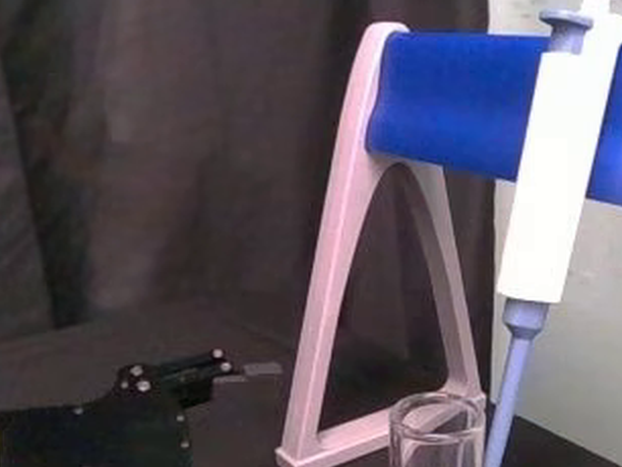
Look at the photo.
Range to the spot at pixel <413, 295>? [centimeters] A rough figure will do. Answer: about 92 centimeters
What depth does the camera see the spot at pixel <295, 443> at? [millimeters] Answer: about 506 millimeters
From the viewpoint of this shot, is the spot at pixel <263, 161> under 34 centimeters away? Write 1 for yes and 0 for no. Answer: 0
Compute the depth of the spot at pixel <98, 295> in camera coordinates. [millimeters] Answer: about 784 millimeters
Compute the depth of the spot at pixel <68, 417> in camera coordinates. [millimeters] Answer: about 341 millimeters
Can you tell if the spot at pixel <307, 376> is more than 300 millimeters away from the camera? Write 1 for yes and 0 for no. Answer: 1
